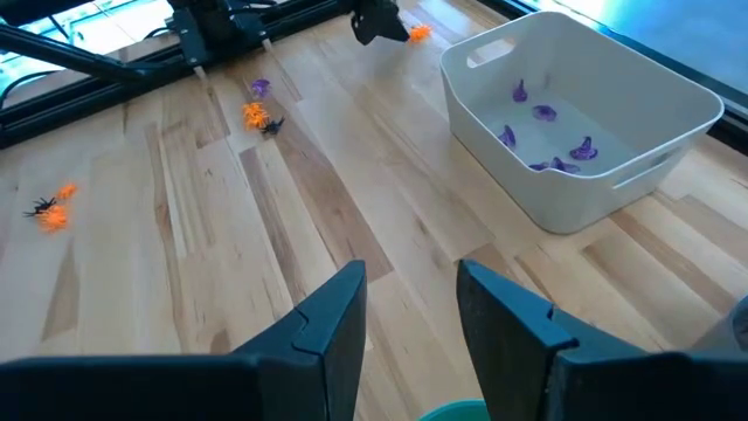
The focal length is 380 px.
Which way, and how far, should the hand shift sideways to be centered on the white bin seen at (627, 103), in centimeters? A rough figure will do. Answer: Right 21 cm.
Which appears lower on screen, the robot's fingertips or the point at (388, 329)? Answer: The point at (388, 329).
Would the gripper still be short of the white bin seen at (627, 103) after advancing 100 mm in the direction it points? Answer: Yes.
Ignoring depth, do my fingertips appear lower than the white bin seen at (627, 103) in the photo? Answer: Yes.
